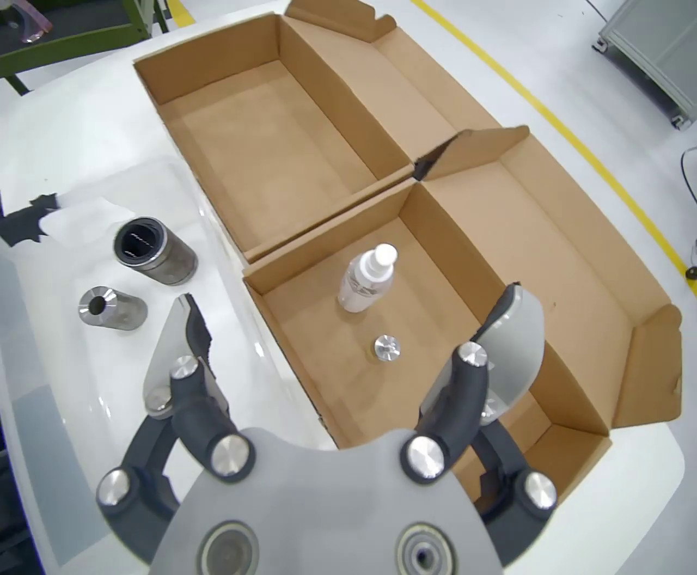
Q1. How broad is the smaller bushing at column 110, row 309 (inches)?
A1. 1.5 in

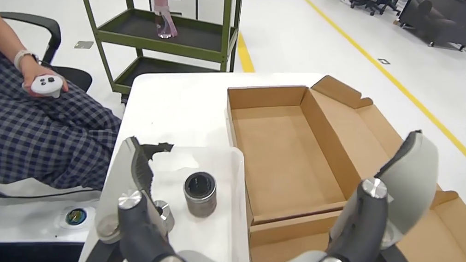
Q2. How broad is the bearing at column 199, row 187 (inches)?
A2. 1.9 in

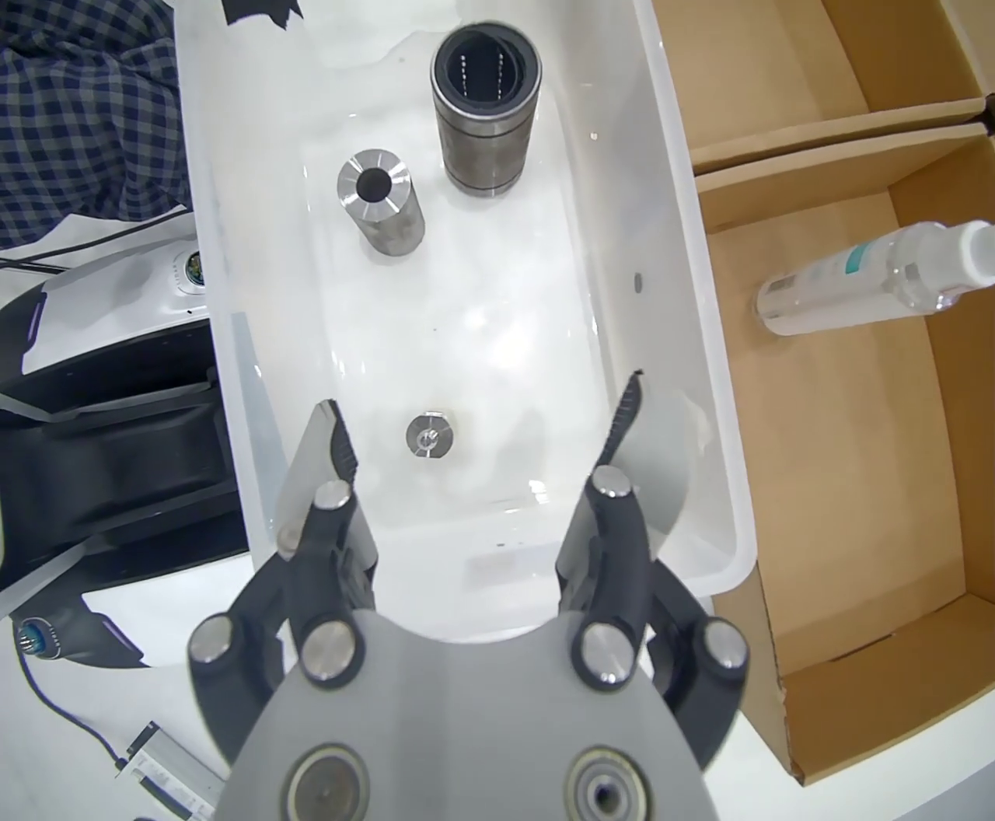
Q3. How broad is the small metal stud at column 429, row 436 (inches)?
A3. 1.0 in

